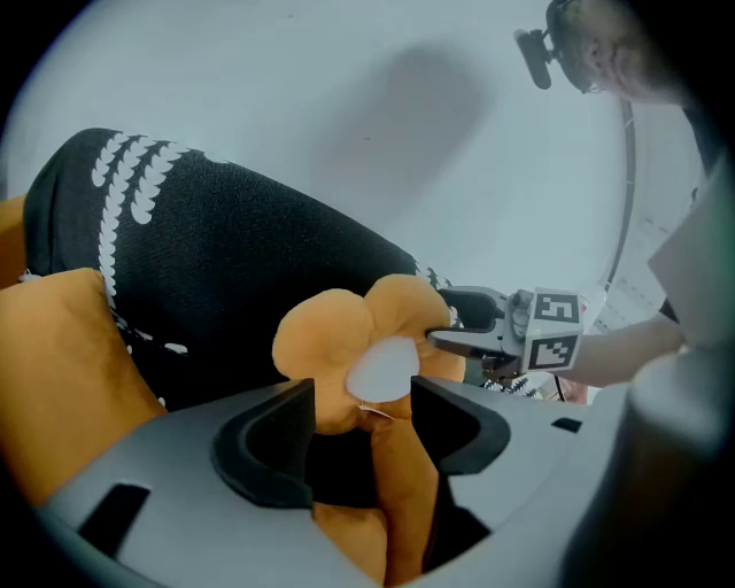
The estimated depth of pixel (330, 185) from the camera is 246 mm.
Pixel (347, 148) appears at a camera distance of 221 mm.
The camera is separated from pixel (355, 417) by 238 mm.
